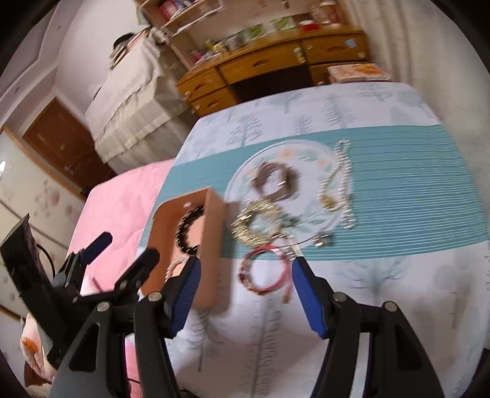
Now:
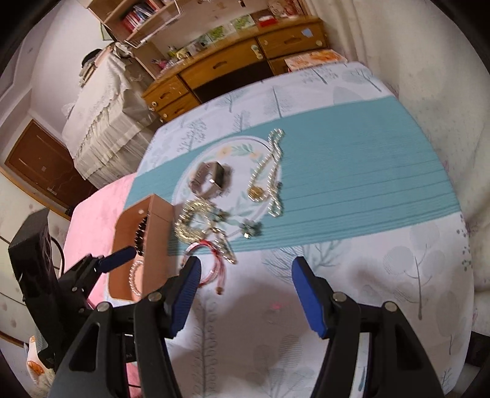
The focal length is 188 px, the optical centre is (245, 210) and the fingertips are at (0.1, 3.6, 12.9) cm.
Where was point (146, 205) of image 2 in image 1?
[197, 198]
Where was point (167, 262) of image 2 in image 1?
[219, 265]
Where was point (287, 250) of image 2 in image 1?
[359, 262]
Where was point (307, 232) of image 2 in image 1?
[377, 246]
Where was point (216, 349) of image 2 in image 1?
[274, 358]
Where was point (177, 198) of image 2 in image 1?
[232, 195]
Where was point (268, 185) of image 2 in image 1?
[339, 196]
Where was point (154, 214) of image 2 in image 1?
[209, 210]
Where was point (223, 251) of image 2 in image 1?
[291, 259]
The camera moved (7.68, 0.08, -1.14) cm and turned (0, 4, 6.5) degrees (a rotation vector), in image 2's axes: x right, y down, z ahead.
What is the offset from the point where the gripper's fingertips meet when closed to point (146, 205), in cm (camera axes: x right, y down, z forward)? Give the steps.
Match in image 1: (197, 198)
Lens distortion: too large to triangulate
Depth ≈ 31.2 cm
Right of the camera ≈ -18.4 cm
Down from the camera ≈ -1.1 cm
From the fingertips = (right, down, depth) - fingertips = (-18.4, -1.1, 31.2) - (0.1, 3.6, 12.9) = (-18.5, -4.7, 18.3) cm
If I closed now, would that point be between the fingertips? no
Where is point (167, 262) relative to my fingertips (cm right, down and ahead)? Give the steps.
Match in image 1: (219, 265)
Lens distortion: too large to triangulate
Depth ≈ 27.3 cm
Right of the camera ≈ -12.5 cm
Down from the camera ≈ 8.2 cm
From the fingertips = (right, down, depth) - fingertips = (-12.5, 8.2, 27.3) - (0.1, 3.6, 12.9) = (-12.6, 4.6, 14.4) cm
If I closed now, would that point be between the fingertips? no
